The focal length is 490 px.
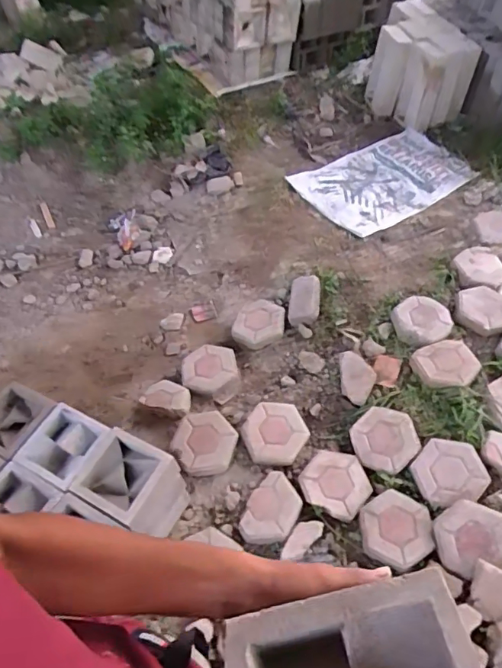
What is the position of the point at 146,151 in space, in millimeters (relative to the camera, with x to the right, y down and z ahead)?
(-487, -849, 2291)

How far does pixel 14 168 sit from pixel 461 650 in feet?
8.230

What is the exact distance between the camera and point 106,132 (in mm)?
2306

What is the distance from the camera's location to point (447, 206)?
2306 mm

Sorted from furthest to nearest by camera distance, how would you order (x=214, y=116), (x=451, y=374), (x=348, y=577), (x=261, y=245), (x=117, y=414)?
(x=214, y=116) → (x=261, y=245) → (x=117, y=414) → (x=451, y=374) → (x=348, y=577)

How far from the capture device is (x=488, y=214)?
221.0cm

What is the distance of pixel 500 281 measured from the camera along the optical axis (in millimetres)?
1936

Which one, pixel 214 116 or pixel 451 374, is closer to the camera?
pixel 451 374

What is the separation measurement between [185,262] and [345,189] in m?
0.841

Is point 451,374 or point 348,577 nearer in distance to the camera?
point 348,577

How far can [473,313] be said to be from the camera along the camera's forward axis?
1811mm

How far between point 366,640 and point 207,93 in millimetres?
2574

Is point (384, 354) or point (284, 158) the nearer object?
point (384, 354)

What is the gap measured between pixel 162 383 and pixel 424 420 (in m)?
0.901

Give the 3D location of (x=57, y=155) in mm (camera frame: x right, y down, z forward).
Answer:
(-926, -854, 2372)

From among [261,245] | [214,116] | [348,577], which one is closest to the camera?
[348,577]

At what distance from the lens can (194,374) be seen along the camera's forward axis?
1770 mm

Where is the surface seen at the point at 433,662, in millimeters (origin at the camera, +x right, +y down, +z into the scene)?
(152, 273, 414)

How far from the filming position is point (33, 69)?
2.396 meters

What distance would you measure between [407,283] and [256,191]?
851mm

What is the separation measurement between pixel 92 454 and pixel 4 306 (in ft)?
3.312

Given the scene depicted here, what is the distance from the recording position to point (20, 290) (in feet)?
6.881

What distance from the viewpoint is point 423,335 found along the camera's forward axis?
1.747m
